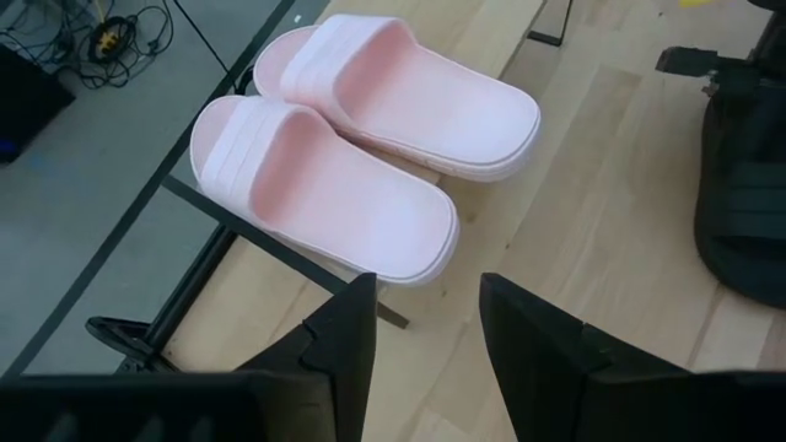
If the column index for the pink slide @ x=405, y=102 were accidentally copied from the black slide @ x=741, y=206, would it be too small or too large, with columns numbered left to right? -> too large
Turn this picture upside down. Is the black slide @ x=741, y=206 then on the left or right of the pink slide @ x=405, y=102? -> left
